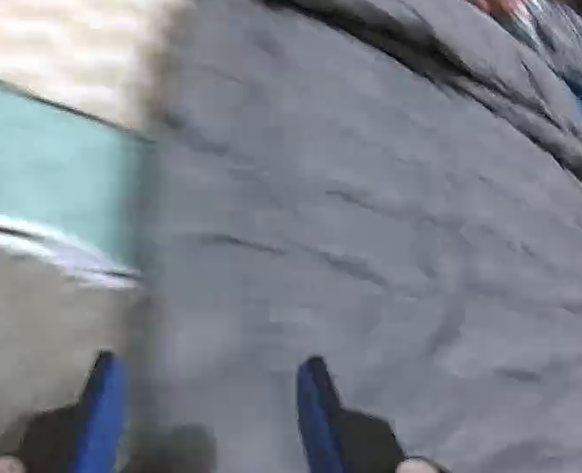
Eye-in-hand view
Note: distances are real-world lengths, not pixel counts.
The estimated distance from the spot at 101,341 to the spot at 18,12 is 194 mm.
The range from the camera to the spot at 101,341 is 165 mm.
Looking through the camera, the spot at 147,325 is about 171 mm away.
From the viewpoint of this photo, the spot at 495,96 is 478 mm away.
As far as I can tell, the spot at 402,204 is 307 mm from the camera.
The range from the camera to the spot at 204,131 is 230 mm.
